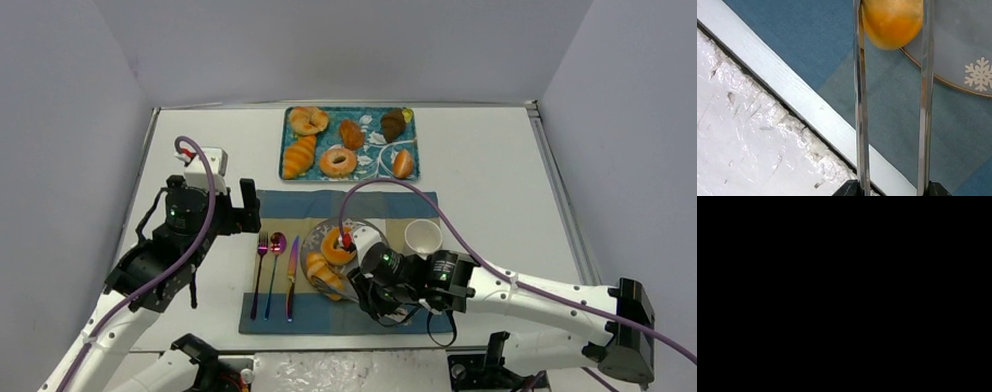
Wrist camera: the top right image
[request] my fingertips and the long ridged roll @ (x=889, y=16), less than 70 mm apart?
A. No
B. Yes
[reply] A
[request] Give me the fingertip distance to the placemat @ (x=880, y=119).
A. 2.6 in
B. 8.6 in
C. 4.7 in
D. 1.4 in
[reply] C
